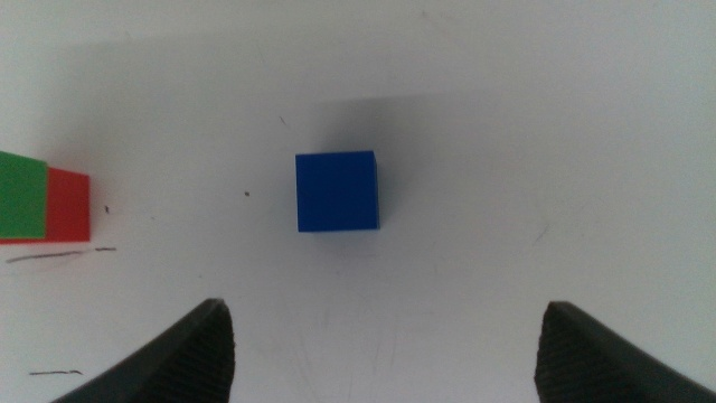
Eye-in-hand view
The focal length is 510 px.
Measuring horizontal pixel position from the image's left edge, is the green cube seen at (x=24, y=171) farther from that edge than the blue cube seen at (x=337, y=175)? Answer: no
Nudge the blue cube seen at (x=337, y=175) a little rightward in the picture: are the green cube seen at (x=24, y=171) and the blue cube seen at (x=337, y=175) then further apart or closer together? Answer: further apart
